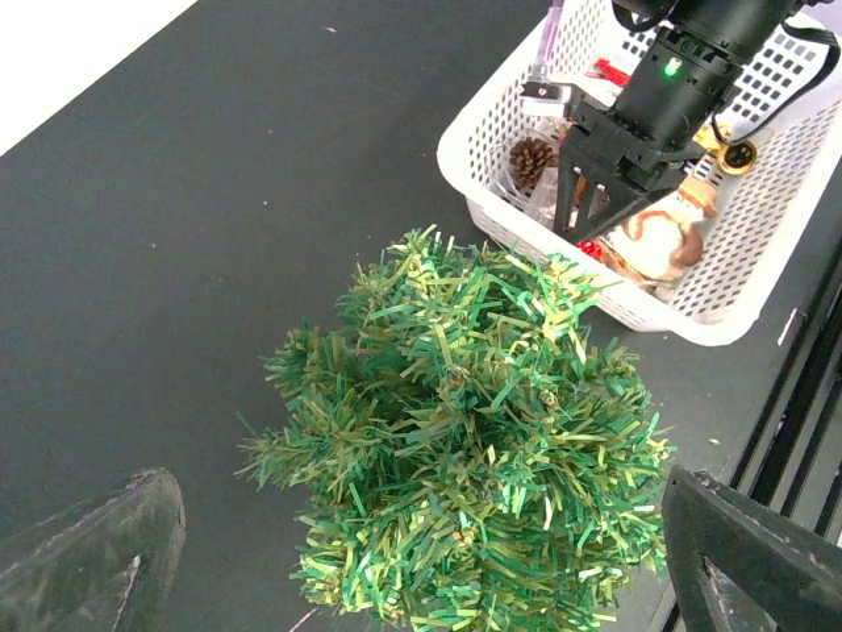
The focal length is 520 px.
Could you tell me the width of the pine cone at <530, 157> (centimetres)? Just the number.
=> 4.4
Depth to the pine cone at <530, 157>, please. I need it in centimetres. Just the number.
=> 47.7
